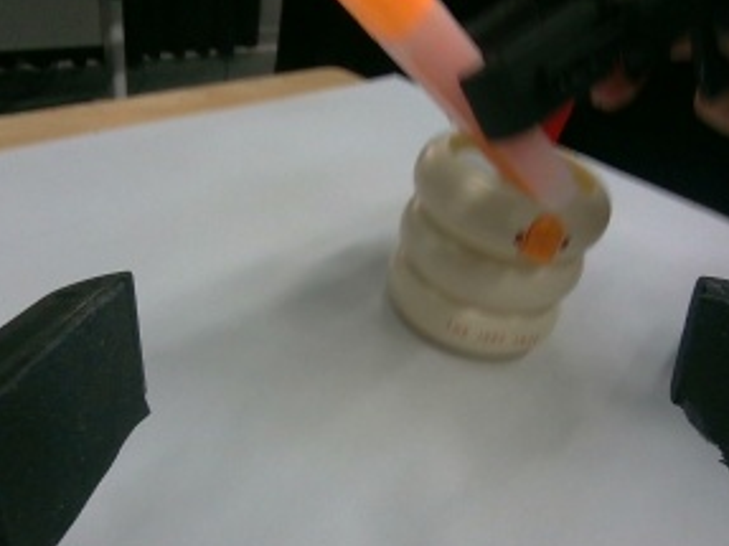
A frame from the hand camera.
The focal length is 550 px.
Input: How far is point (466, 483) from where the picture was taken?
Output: 240mm
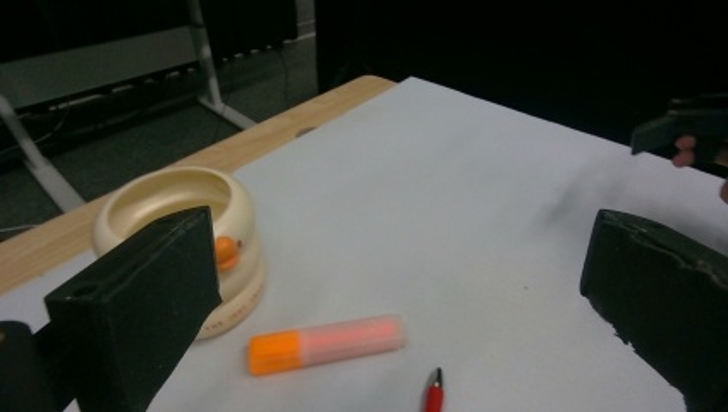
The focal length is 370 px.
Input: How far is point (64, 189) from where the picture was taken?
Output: 1307mm
